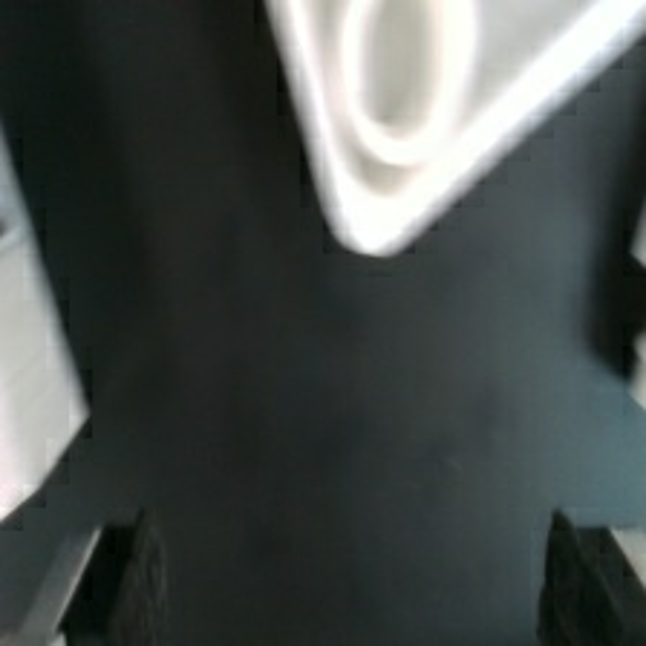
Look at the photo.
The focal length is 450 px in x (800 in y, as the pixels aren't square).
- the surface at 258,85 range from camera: 144 mm
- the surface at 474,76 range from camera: 142 mm
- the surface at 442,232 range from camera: 154 mm
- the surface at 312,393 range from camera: 159 mm
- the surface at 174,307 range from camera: 152 mm
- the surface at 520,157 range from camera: 152 mm
